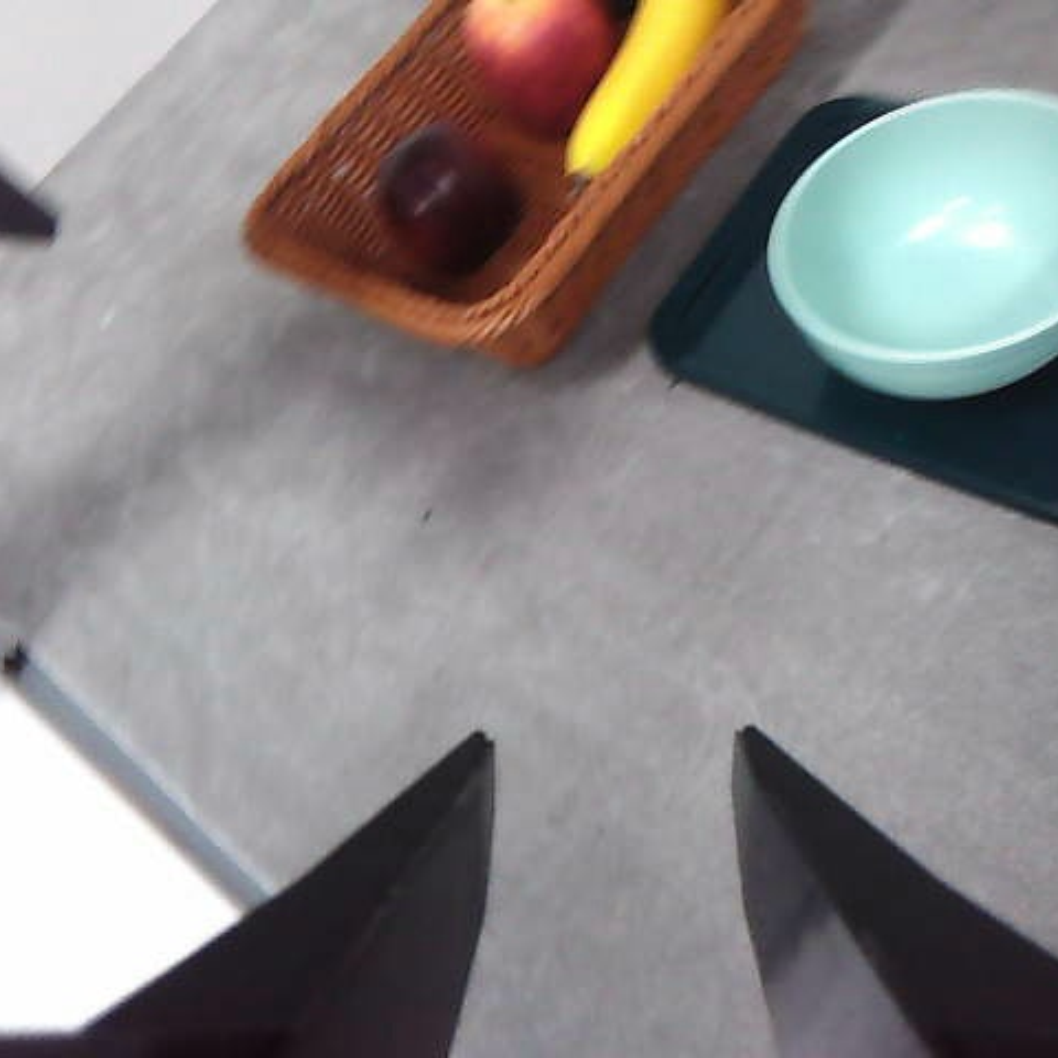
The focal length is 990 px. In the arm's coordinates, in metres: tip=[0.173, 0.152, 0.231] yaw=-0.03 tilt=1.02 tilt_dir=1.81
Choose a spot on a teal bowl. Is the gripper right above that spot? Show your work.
Teal bowl: pixel (959, 236)
Spot straight below the gripper: (893, 1015)
Gap right in the image ≈ 0.071 m
Gap up in the image ≈ 0.273 m
Image right, in the arm's axes = (cos(yaw), sin(yaw)) = (cos(-0.03), sin(-0.03)) = (1.000, -0.030)
Image up, in the arm's axes = (-sin(yaw), cos(yaw)) = (0.030, 1.000)
Move = gap right × image right + gap up × image up = 0.071 × (1.000, -0.030) + 0.273 × (0.030, 1.000) = (0.079, 0.271) m
Target = tip + move = (0.173, 0.152) + (0.079, 0.271) = (0.252, 0.423) m
Length of the move = √(0.079² + 0.271²) = 0.282 m
Lined up (within 0.02 m)? 0.282 ≥ 0.02, so no
